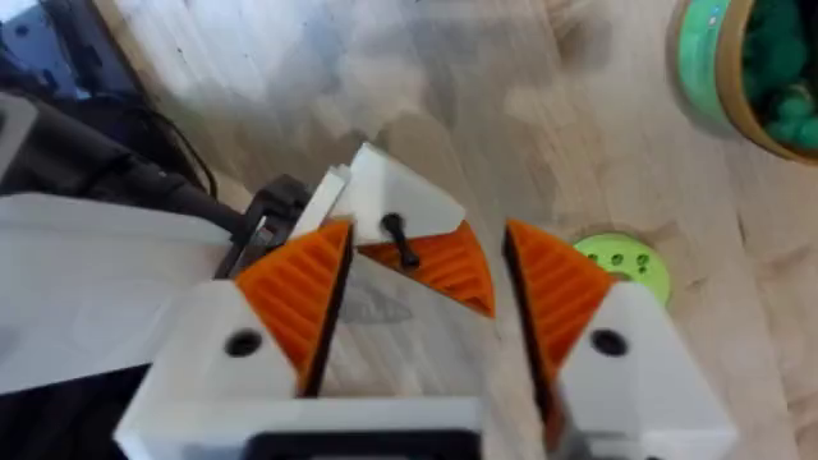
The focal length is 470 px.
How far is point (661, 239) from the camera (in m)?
0.372
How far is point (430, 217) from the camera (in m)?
0.203
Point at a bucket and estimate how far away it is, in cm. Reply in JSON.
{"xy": [718, 90], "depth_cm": 26.0}
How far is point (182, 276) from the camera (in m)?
0.170
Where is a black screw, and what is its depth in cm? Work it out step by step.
Location: (399, 240)
Edge pixels: (388, 213), (414, 268)
Apparent size = sqrt((414 - 388)^2 + (268 - 213)^2) = 61 px
Physical size: about 2.7 cm
Distance = focal length * physical size / apparent size = 470 * 2.7 / 61 = 20.8 cm
